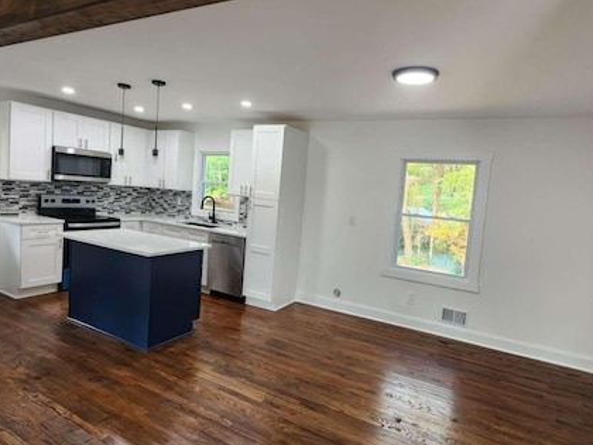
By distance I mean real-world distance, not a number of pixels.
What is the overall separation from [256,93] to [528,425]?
3.42 metres

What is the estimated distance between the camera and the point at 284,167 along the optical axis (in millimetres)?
4483

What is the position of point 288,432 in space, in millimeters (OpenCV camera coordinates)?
(-44, 1274, 2308)

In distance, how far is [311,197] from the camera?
4.91m

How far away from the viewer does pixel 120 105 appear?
4.70 m

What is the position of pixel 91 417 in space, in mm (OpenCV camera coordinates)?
(-1238, 1179, 2343)

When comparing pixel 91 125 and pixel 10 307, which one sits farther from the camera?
pixel 91 125

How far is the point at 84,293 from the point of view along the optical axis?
3.71 meters

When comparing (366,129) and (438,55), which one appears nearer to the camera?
(438,55)

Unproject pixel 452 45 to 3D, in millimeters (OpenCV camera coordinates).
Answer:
(879, -991, 2126)

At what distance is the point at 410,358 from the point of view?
349 cm

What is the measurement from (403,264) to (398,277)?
0.16 meters

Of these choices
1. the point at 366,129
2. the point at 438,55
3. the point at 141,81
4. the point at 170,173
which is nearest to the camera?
the point at 438,55

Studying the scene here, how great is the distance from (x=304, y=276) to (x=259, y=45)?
319 centimetres

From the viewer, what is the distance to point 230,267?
4.87m

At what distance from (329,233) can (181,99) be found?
229cm

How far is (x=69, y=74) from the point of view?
3514mm

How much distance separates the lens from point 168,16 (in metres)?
2.05

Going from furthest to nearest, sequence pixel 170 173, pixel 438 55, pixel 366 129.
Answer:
pixel 170 173 → pixel 366 129 → pixel 438 55

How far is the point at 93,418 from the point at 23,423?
37 cm

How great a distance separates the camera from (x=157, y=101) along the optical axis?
431 cm

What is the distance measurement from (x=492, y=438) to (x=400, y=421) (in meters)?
0.57

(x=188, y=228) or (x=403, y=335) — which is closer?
(x=403, y=335)
